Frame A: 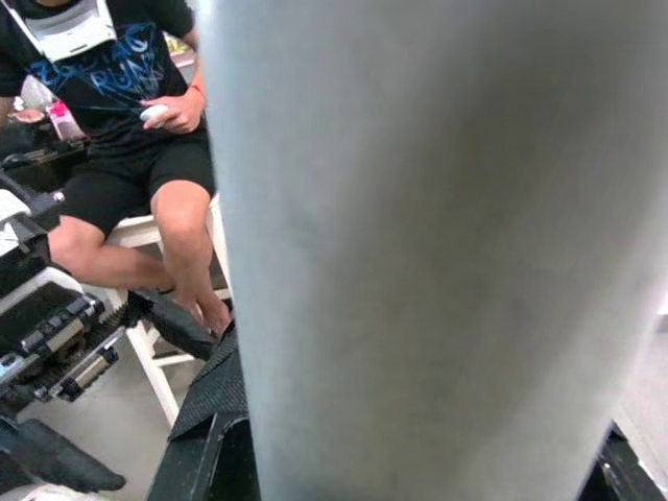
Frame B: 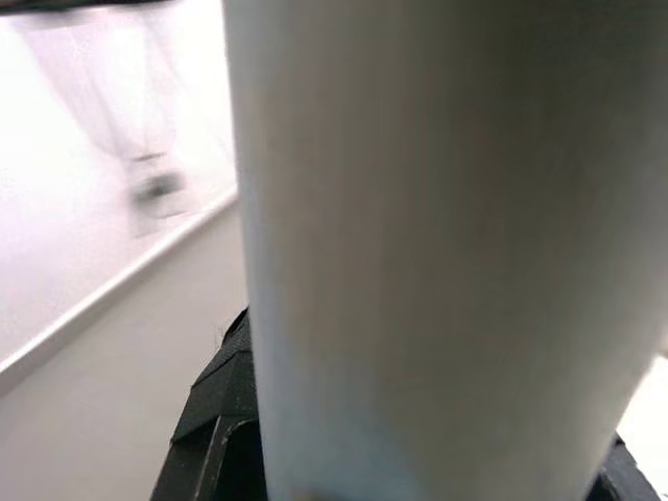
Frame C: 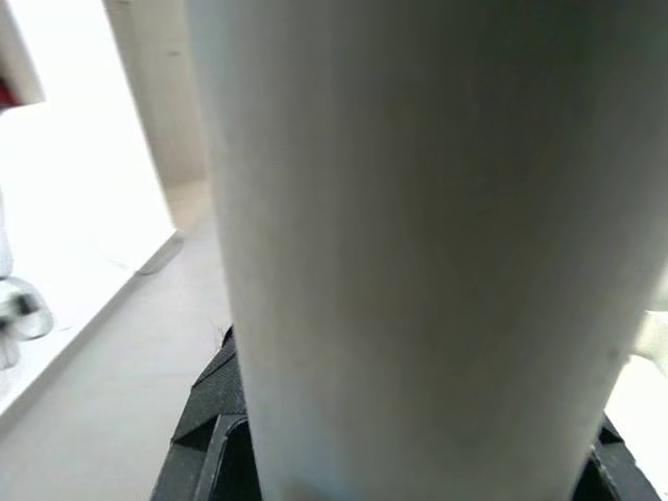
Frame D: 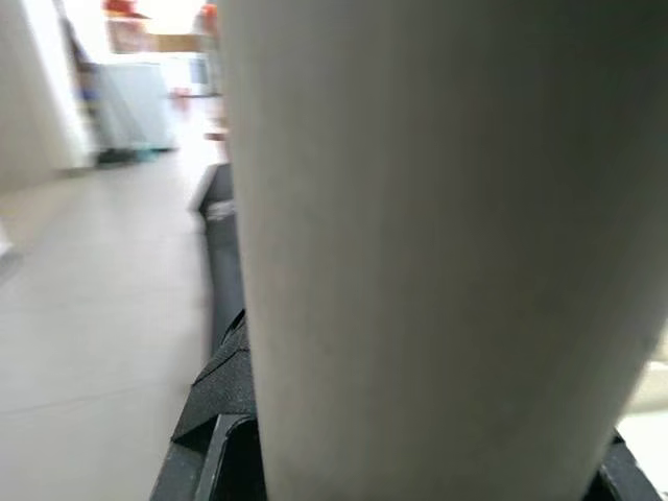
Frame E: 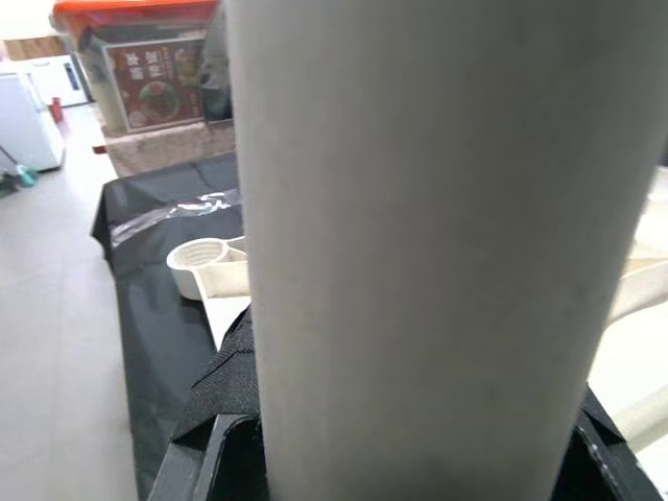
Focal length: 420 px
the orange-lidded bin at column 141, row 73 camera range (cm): 97.6
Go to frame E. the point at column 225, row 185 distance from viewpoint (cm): 67.9
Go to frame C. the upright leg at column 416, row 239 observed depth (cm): 4.6
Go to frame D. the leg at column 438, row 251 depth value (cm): 4.6
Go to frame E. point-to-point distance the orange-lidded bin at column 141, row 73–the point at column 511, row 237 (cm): 111.0
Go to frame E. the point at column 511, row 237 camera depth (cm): 4.5
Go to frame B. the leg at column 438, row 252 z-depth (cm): 4.6
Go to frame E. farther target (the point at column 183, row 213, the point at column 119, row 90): point at column 119, row 90
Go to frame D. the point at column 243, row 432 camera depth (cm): 6.3
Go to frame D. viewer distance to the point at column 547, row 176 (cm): 4.3
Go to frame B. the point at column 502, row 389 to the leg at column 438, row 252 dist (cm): 2.1
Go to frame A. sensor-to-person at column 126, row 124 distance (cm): 99.0
